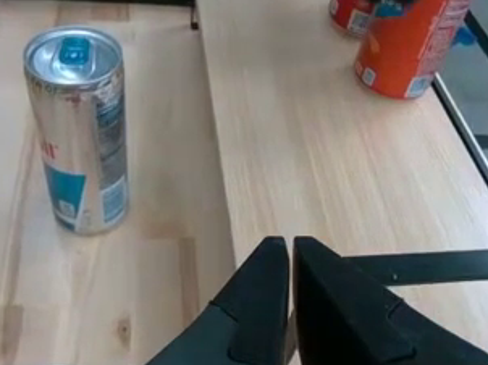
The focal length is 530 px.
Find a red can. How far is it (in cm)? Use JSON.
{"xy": [411, 31], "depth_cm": 39.2}
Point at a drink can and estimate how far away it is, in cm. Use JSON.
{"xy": [75, 55], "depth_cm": 28.0}
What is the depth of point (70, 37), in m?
0.288
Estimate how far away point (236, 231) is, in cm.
32.8
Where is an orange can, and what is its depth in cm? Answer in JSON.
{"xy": [351, 7], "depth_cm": 47.2}
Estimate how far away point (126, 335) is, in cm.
32.0
